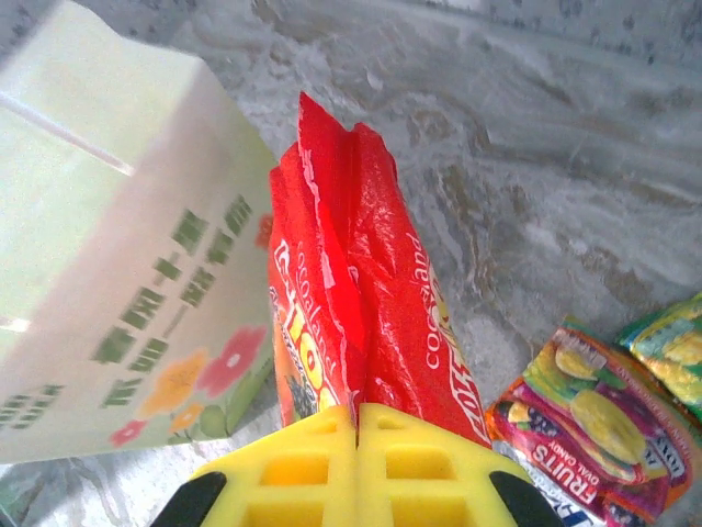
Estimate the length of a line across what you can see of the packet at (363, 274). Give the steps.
True span ≈ 4.9 cm
Opposite edges: (269, 289), (430, 265)
Span in pixels = √((430 - 269)² + (289 - 265)²) = 163 px
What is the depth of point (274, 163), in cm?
26.9
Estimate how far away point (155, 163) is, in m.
0.19
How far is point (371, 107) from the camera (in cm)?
48.7
